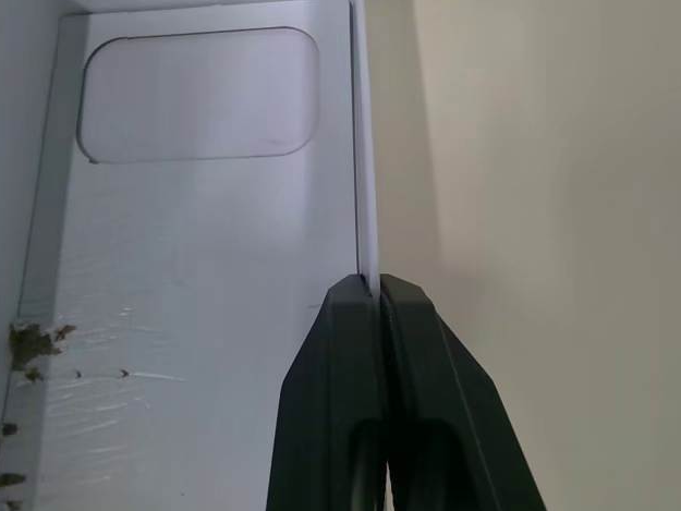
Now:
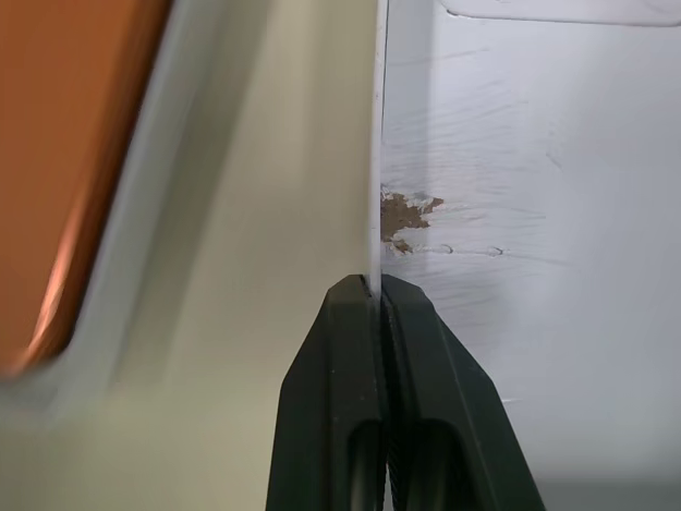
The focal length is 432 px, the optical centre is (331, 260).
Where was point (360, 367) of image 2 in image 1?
on the gripper
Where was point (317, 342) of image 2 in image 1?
on the gripper
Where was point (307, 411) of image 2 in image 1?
on the gripper
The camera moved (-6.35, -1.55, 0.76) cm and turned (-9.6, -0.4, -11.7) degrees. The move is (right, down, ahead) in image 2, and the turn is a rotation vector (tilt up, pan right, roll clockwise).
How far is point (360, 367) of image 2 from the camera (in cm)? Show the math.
In image 1: it moves with the camera, so can't triangulate
Depth ≈ 6.5 cm
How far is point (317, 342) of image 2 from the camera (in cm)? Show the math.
In image 1: it moves with the camera, so can't triangulate
Depth ≈ 7.3 cm
